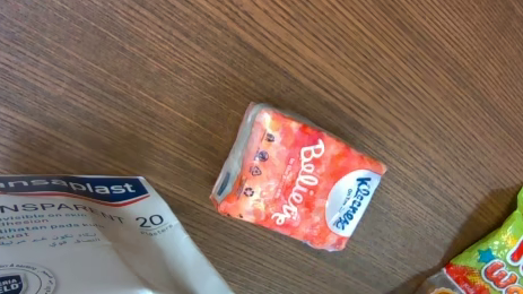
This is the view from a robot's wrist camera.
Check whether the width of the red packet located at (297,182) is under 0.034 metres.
No
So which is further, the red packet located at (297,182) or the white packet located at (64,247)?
The red packet
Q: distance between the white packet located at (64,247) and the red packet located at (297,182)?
9.8 centimetres
